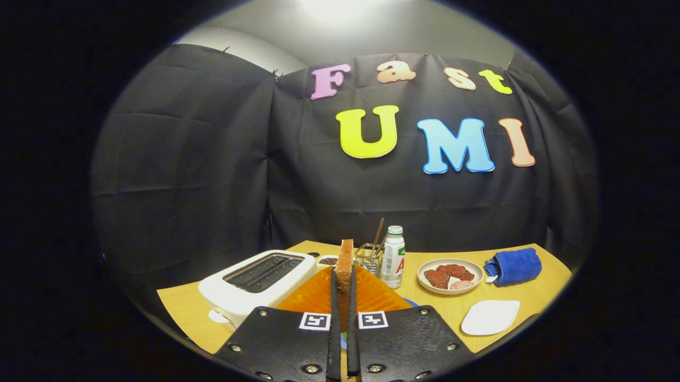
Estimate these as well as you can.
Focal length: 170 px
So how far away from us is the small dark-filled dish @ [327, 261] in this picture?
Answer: 55.5 centimeters.
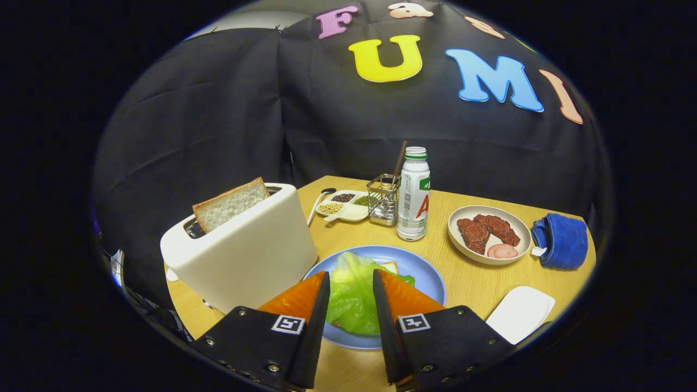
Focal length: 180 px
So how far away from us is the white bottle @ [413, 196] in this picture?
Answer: 30.5 centimeters.
